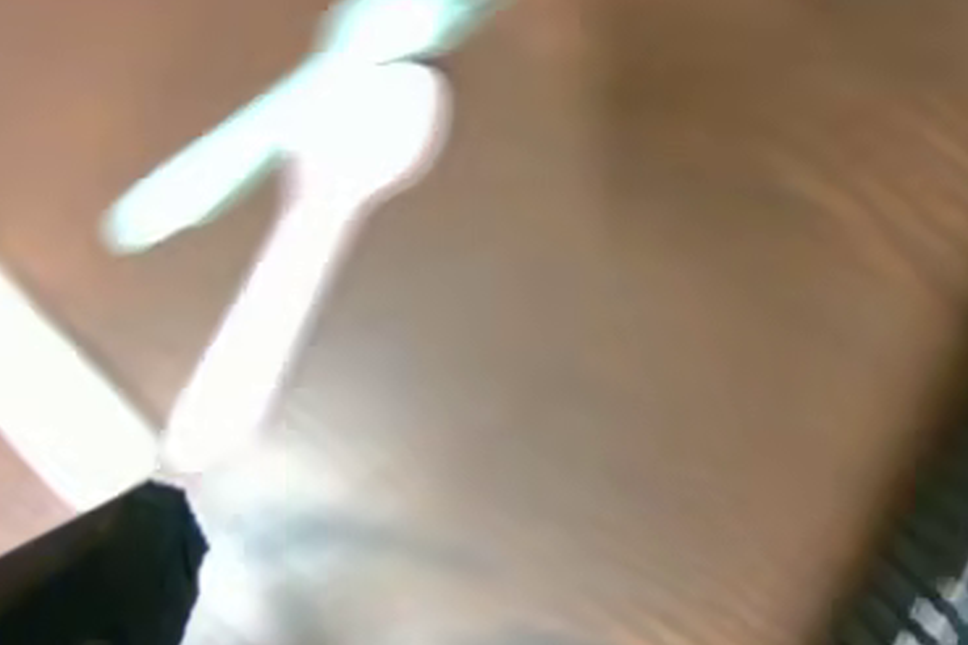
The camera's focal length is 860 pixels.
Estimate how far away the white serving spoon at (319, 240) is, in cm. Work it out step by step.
Real size ~ 15.7 cm
Edge pixels: (237, 446), (390, 64)
Apparent size = sqrt((390 - 237)**2 + (446 - 64)**2) = 412 px
Distance = focal length * real size / apparent size = 860 * 15.7 / 412 = 32.8 cm
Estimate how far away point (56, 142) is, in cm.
31.9
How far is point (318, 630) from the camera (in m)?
0.321
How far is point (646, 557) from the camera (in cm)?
33.3
